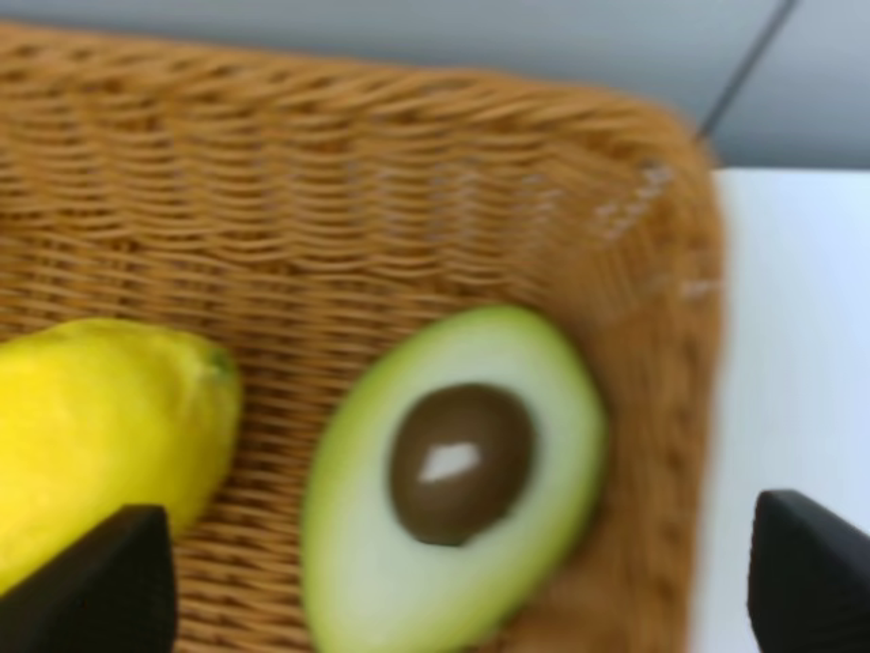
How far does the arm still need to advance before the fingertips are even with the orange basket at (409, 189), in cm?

Approximately 12.7 cm.

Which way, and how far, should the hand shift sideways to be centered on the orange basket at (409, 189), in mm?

11 mm to the left.

